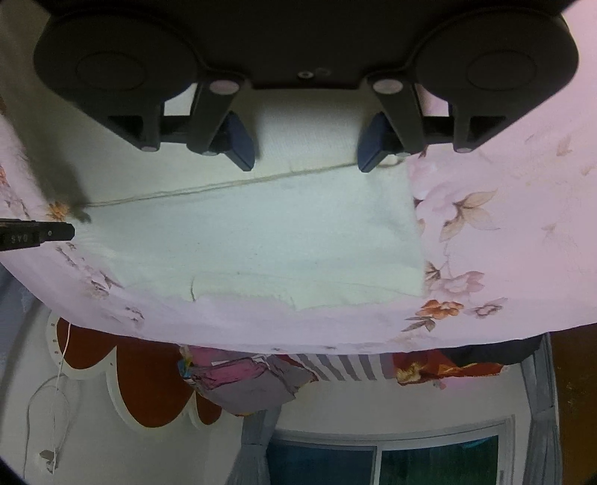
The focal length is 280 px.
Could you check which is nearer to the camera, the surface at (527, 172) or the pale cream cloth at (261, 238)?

the surface at (527, 172)

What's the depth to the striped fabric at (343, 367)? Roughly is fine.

55 inches

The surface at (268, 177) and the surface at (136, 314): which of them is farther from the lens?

the surface at (136, 314)

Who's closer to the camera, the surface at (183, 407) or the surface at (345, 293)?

the surface at (345, 293)

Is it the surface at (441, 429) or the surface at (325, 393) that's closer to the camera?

the surface at (441, 429)

